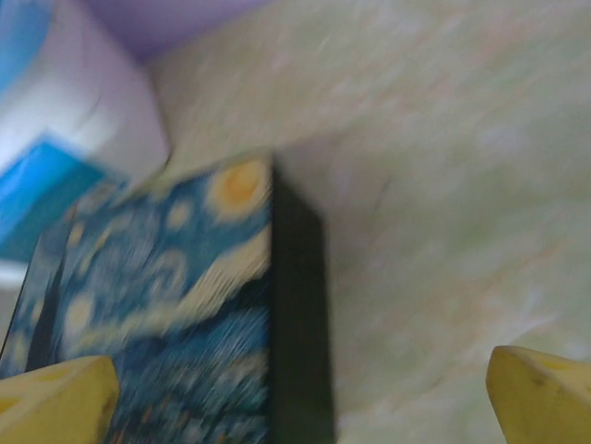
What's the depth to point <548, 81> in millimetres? About 257 mm
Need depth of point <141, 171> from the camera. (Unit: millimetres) About 405 mm
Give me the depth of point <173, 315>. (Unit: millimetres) About 216 mm
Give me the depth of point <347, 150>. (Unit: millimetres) About 315 mm
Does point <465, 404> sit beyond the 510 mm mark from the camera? No
